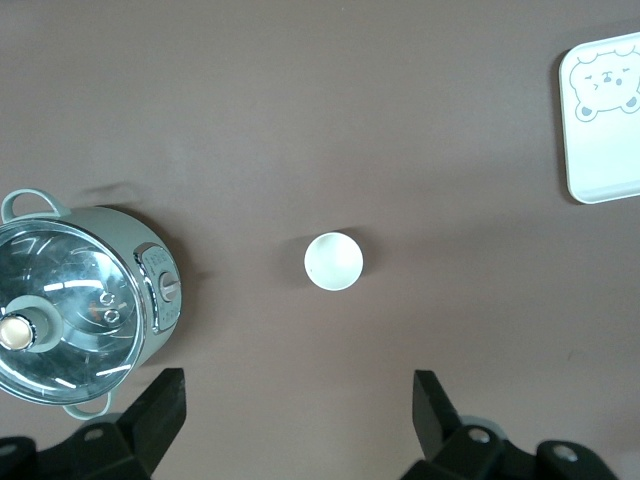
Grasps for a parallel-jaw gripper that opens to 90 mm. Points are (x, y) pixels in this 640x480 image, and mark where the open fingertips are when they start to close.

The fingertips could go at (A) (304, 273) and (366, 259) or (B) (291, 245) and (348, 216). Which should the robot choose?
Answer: A

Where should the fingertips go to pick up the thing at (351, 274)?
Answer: [[301, 258], [365, 256]]

